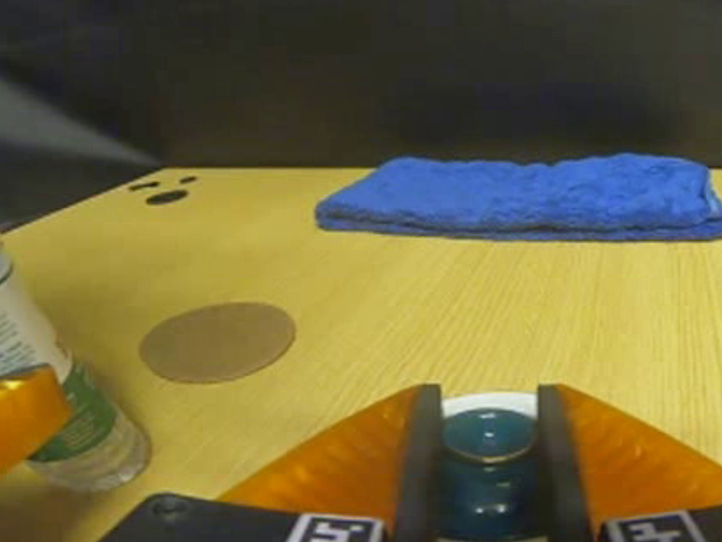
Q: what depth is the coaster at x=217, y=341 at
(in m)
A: The coaster at x=217, y=341 lies at roughly 0.349 meters from the camera.
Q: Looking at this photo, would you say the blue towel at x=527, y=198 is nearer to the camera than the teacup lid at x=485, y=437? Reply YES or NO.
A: NO
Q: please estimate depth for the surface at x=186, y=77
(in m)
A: The camera is separated from the surface at x=186, y=77 by 0.644 meters.
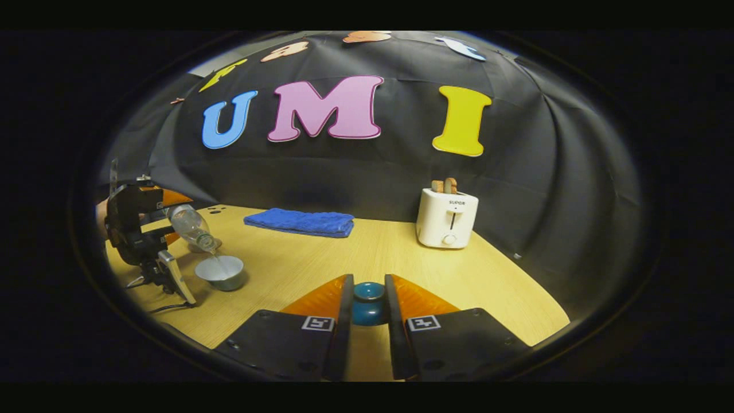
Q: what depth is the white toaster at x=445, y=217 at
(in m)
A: The white toaster at x=445, y=217 lies at roughly 0.384 meters from the camera.
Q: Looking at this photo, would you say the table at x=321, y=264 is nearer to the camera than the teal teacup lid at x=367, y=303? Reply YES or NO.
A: NO
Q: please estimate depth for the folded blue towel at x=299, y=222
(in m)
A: The camera is separated from the folded blue towel at x=299, y=222 by 0.522 meters.
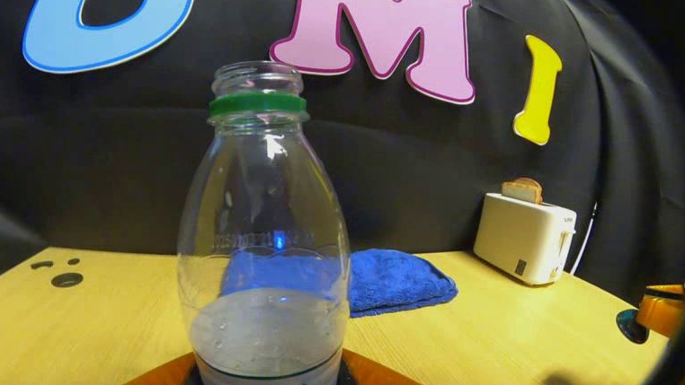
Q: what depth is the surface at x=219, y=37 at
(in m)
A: The surface at x=219, y=37 lies at roughly 0.314 meters from the camera.
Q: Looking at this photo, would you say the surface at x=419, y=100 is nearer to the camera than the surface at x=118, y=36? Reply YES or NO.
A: NO
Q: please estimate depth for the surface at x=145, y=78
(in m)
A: The camera is separated from the surface at x=145, y=78 by 0.296 meters.
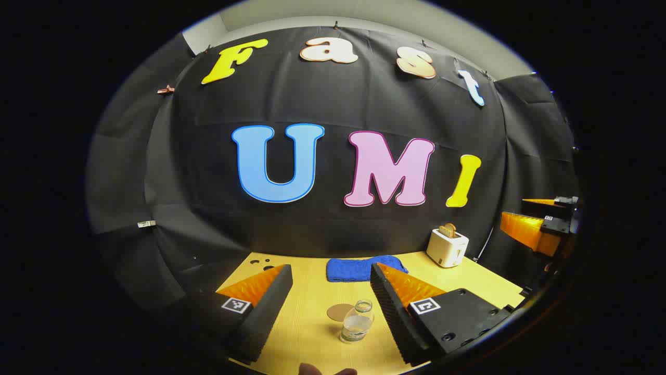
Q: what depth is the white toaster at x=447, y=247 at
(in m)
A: The white toaster at x=447, y=247 lies at roughly 0.562 meters from the camera.
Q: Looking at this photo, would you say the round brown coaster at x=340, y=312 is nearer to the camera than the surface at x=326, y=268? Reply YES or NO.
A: YES
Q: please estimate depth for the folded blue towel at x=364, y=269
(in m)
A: The camera is separated from the folded blue towel at x=364, y=269 by 0.608 meters.
